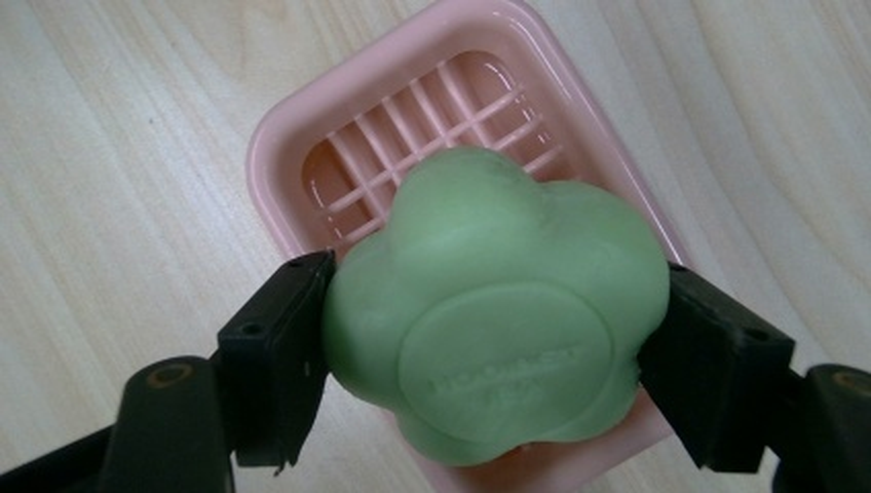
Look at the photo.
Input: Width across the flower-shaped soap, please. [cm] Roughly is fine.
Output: 6 cm.
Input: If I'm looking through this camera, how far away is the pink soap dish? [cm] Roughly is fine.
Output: 12 cm.
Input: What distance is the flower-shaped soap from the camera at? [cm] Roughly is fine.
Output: 7 cm.
